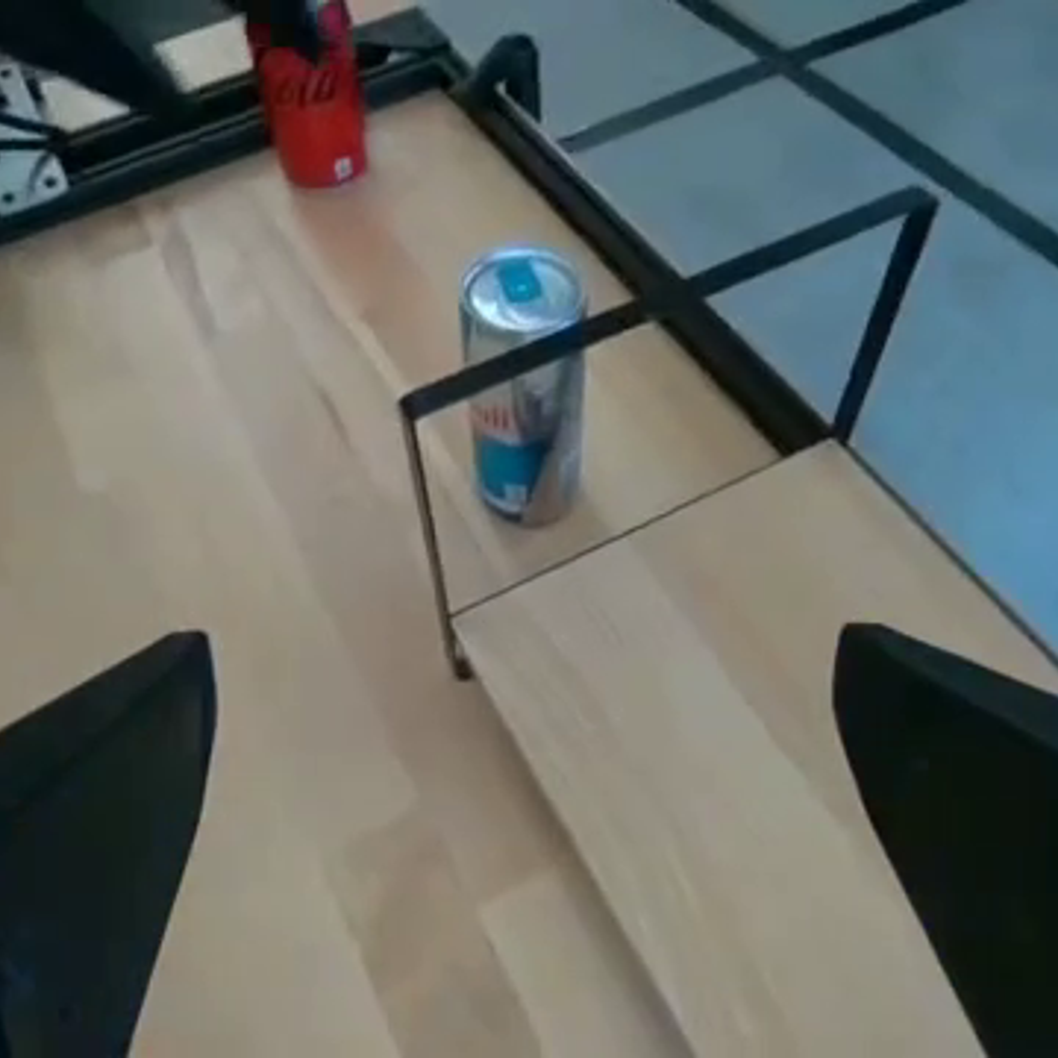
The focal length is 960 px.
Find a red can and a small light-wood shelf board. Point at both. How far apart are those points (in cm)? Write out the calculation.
Red can: at (307, 89), depth ~ 57.9 cm
Small light-wood shelf board: at (653, 650), depth ~ 38.1 cm
Offset across the image ~ 35.7 cm
Depth offset = 57.9 - 38.1 = 19.8 cm
Straight-line distance = sqrt(offset across the image**2 + depth offset**2) = sqrt(35.7**2 + 19.8**2) = 40.8 cm
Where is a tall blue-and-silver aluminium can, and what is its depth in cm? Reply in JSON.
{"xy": [524, 292], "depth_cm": 38.1}
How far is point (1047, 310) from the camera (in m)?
1.571
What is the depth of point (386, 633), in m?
0.450
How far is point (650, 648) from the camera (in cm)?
38.3
